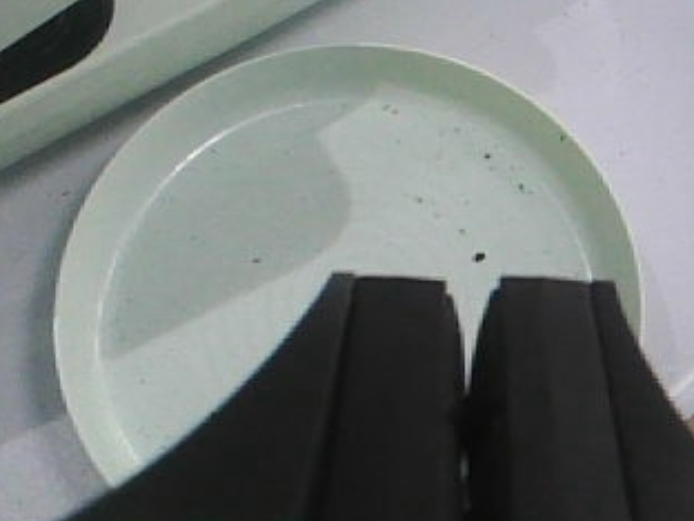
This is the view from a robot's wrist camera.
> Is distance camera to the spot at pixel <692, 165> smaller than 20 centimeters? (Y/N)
N.
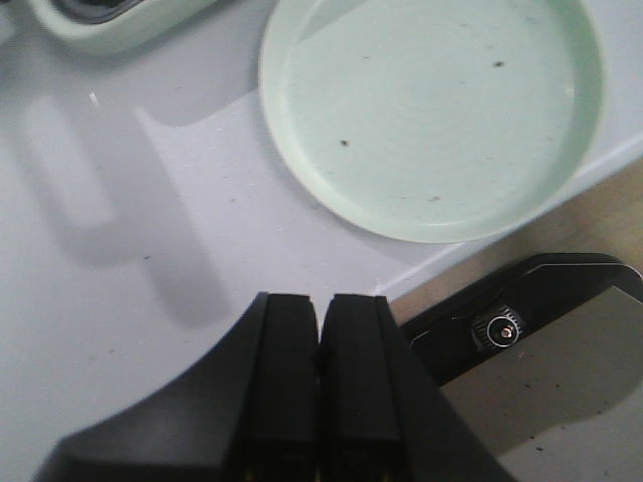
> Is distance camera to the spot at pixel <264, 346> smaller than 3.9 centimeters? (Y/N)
N.
